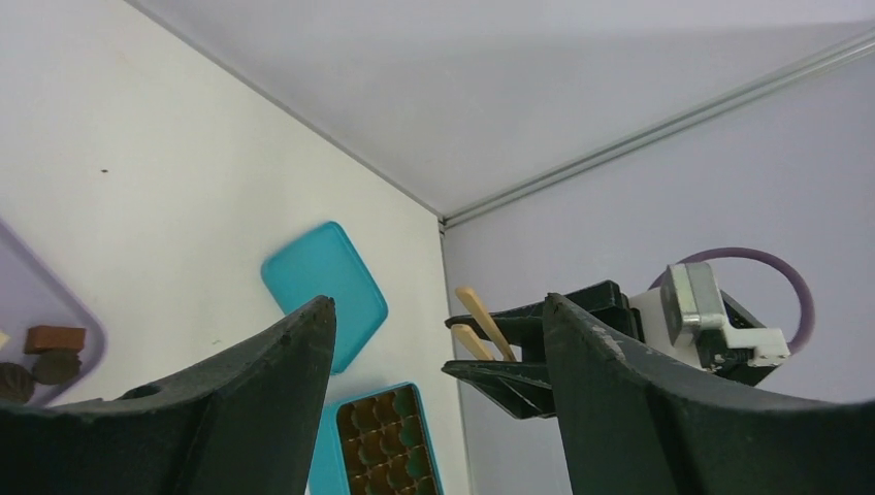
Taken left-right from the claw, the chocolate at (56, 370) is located 30.4 centimetres to the left.
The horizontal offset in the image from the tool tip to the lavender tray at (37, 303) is 33.3 centimetres to the left.
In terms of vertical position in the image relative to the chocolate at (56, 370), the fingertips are further up.
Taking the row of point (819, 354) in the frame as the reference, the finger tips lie above it.
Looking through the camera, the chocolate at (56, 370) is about 34.8 centimetres away.
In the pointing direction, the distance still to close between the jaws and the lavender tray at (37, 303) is 11.8 centimetres.
